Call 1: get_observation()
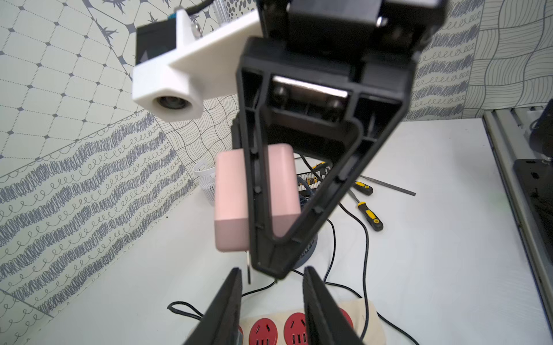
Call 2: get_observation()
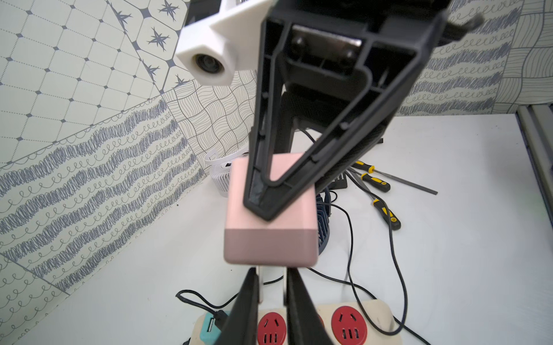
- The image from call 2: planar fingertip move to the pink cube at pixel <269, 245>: 0 cm left, then 3 cm up
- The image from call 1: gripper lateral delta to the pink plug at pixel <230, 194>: 2 cm left
